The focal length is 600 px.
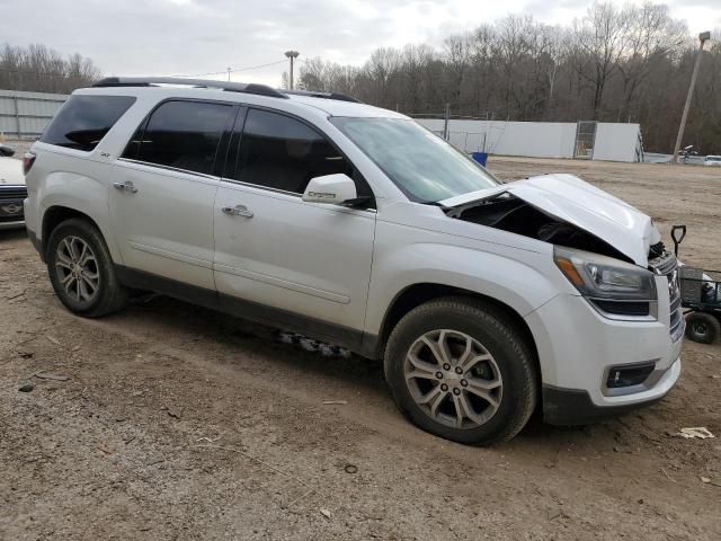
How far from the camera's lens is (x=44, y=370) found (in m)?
4.02

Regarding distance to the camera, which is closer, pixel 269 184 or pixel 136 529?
pixel 136 529

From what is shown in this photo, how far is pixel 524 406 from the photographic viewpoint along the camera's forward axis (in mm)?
3102

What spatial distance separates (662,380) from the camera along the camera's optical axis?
3248 millimetres

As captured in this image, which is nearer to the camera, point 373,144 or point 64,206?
point 373,144

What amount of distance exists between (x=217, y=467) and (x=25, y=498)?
85cm

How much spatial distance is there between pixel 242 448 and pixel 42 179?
126 inches

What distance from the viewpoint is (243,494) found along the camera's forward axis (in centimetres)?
280

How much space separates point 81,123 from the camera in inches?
192

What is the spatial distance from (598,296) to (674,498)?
3.49 ft

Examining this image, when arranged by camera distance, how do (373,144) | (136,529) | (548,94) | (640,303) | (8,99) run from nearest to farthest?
(136,529) < (640,303) < (373,144) < (8,99) < (548,94)

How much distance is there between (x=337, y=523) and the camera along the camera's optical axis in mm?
2637

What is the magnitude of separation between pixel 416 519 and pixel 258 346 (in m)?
2.28

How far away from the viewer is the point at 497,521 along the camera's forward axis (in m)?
2.71

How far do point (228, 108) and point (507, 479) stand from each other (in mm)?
2958

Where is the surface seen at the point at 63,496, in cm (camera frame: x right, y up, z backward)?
(-135, -103, -272)

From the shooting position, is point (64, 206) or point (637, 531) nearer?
point (637, 531)

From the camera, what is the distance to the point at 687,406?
3.96 meters

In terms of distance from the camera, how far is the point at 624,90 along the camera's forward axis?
3019 inches

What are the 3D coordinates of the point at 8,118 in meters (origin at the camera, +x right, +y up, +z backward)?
(-17.36, 7.47, -29.41)

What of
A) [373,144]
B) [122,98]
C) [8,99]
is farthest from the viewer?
[8,99]

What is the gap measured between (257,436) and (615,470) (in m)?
1.95

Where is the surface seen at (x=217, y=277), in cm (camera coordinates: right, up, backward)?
(-98, -5, -409)
